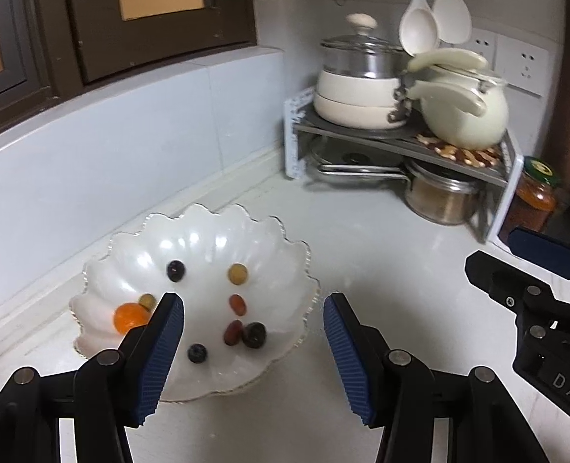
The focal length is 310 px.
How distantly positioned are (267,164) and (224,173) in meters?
0.104

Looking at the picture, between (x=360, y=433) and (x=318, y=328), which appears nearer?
(x=360, y=433)

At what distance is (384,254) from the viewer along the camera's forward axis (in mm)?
443

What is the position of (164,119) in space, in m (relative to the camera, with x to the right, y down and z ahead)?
(-0.171, -0.161, 0.392)

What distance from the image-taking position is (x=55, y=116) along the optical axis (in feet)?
0.903

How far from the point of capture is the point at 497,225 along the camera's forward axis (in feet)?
1.310

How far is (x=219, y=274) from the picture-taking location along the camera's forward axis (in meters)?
0.405

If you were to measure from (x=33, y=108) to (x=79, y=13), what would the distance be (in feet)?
0.493

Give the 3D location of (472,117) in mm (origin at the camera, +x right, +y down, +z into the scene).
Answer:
(281, -161, 365)

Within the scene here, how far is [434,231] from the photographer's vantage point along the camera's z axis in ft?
1.569

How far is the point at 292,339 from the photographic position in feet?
0.908

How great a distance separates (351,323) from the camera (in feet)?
0.322

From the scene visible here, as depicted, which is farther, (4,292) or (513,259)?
(513,259)

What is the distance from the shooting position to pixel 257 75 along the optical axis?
49.4 cm

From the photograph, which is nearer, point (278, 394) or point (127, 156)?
point (278, 394)

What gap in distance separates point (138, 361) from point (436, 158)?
455 mm

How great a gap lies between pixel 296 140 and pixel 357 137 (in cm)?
12.8

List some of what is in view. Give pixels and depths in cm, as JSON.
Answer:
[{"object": "scalloped white bowl", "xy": [267, 241], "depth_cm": 39.7}]
